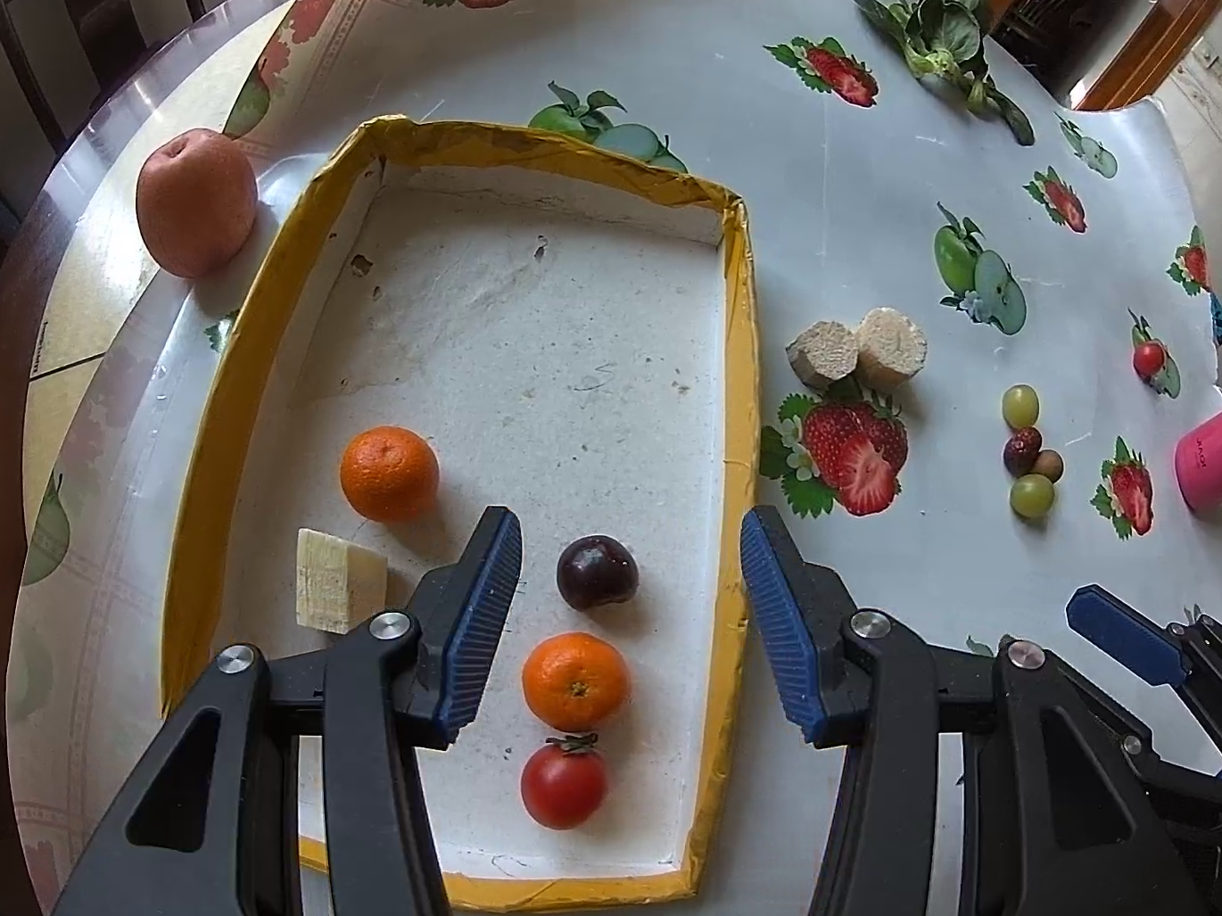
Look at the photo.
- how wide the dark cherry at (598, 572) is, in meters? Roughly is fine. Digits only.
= 0.03
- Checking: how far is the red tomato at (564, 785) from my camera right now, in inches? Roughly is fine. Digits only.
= 5
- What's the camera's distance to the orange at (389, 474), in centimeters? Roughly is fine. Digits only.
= 17
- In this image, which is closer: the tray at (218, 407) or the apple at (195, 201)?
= tray
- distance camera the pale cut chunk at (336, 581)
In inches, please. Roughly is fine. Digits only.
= 6
